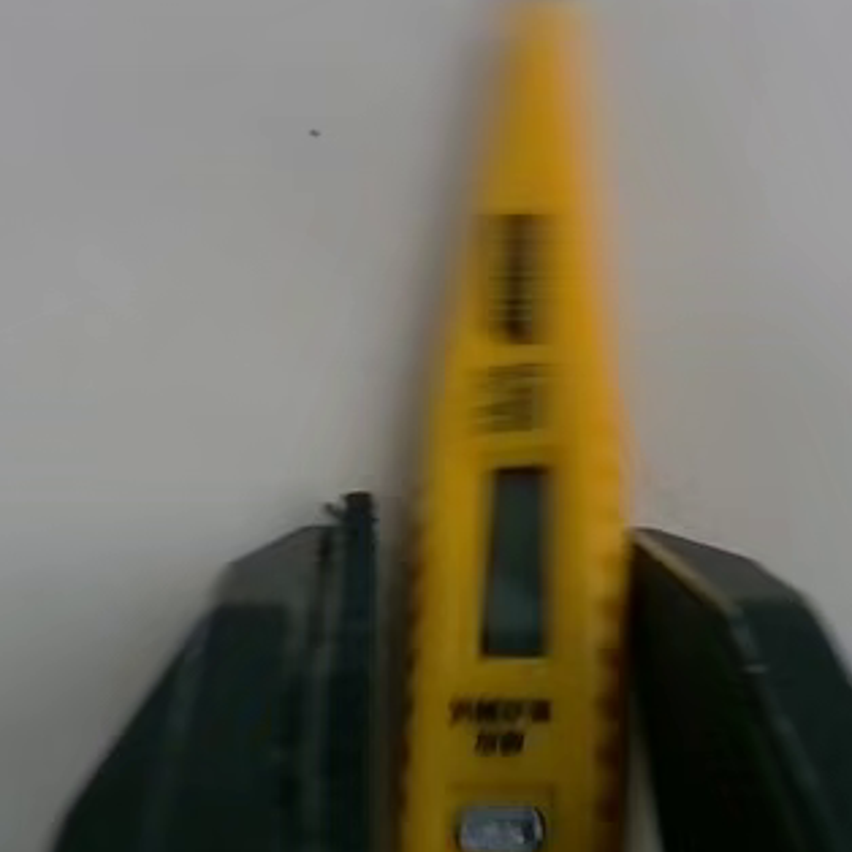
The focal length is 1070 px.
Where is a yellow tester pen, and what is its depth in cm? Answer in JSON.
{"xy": [514, 682], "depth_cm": 8.5}
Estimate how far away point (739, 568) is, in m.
0.084
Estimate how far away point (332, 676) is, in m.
0.074
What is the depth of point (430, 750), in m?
0.085
